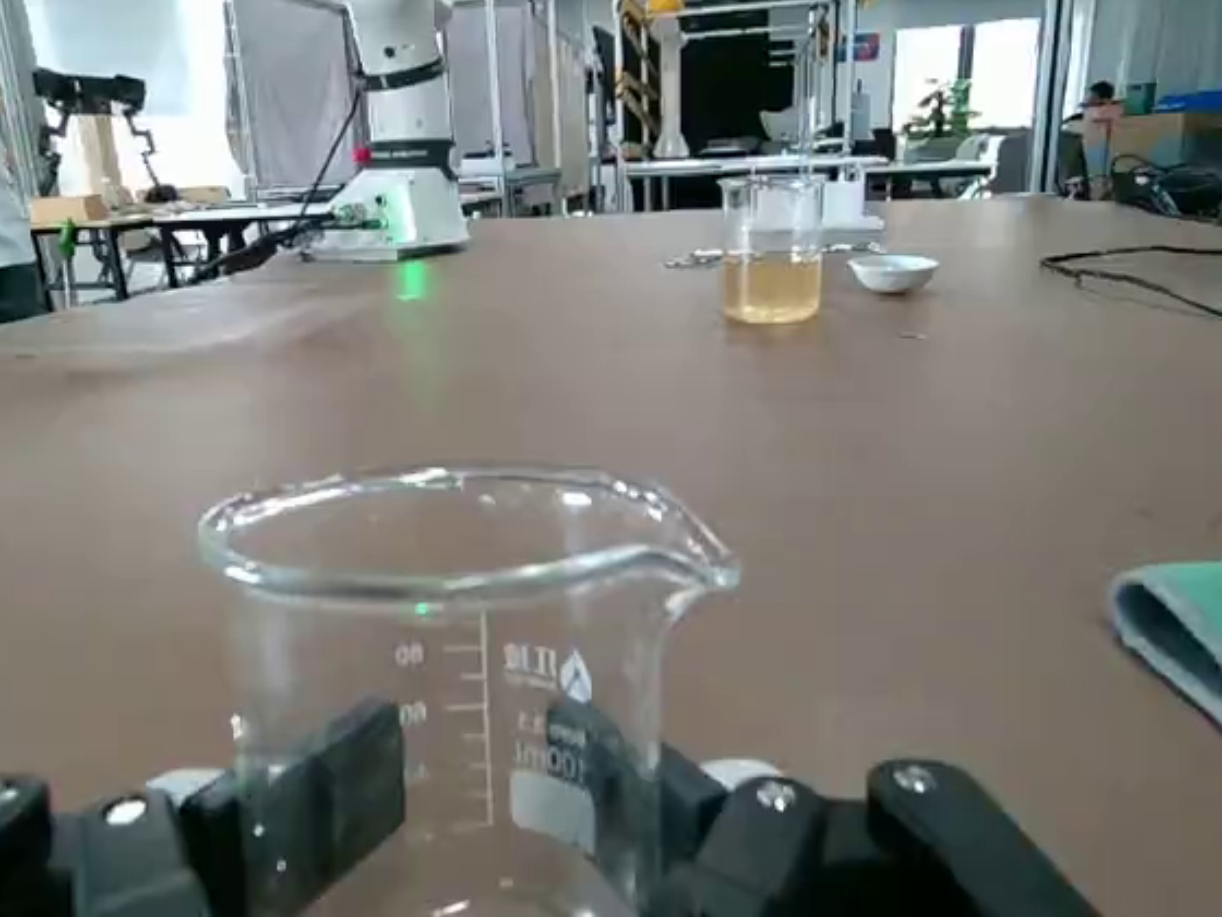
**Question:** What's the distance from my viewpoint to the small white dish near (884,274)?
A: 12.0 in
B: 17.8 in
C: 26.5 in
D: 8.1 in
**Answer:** C

